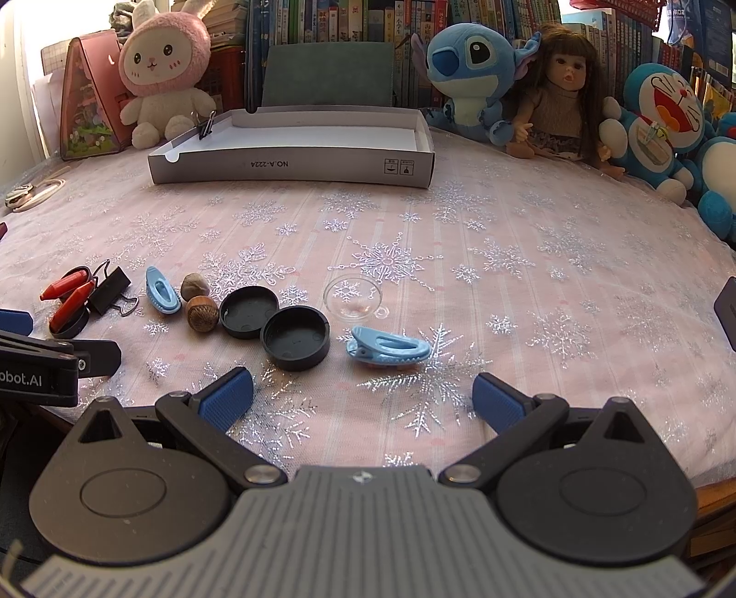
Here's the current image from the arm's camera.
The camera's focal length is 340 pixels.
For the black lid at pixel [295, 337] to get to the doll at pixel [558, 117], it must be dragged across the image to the right.
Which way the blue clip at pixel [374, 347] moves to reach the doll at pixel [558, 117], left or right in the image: right.
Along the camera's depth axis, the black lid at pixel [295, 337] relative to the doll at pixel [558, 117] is closer.
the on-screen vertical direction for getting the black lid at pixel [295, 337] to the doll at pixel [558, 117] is up
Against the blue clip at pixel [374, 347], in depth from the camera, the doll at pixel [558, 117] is farther.
